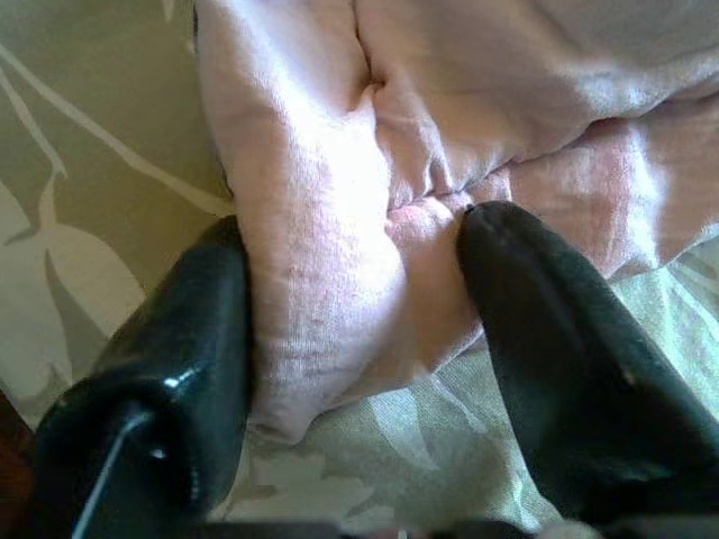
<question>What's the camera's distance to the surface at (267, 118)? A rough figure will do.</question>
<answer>7 centimeters</answer>
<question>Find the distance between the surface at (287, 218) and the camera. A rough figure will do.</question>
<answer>7 centimeters</answer>
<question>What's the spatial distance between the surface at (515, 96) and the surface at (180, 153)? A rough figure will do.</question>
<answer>7 centimeters</answer>
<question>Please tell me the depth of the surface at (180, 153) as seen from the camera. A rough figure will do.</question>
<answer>10 centimeters</answer>
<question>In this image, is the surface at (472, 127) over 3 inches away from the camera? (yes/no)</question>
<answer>Yes</answer>
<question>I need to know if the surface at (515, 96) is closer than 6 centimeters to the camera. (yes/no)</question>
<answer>No</answer>
